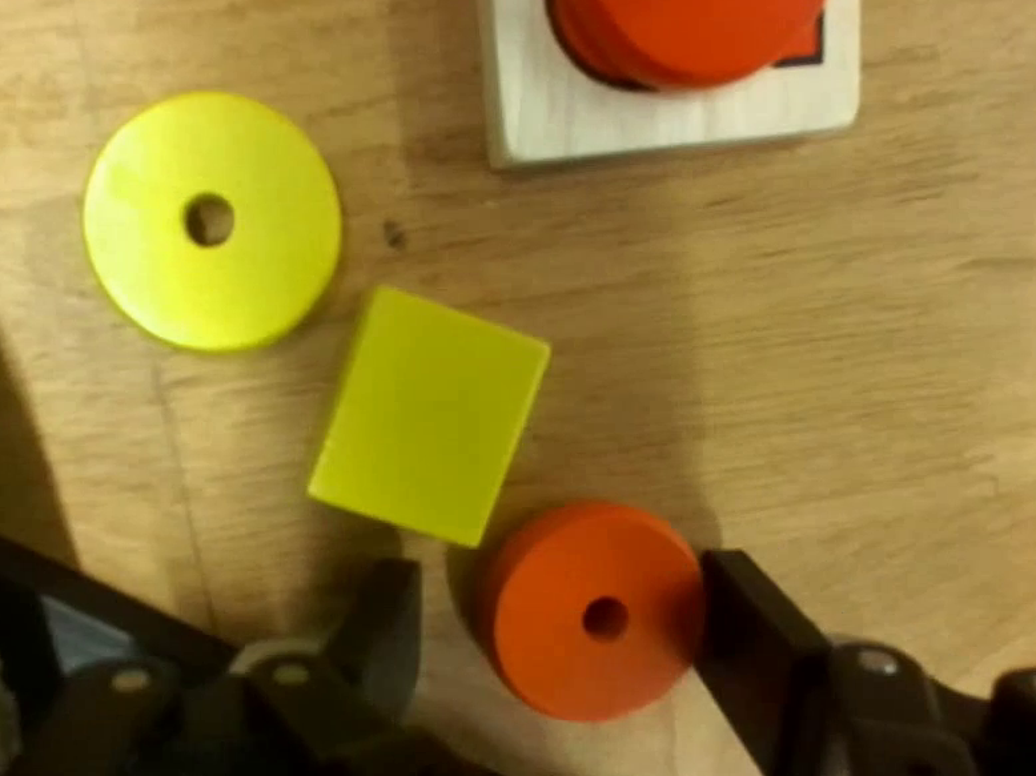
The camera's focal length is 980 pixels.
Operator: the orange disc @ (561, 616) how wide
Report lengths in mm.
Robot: About 36 millimetres
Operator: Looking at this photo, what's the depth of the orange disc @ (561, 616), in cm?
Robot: About 15.4 centimetres
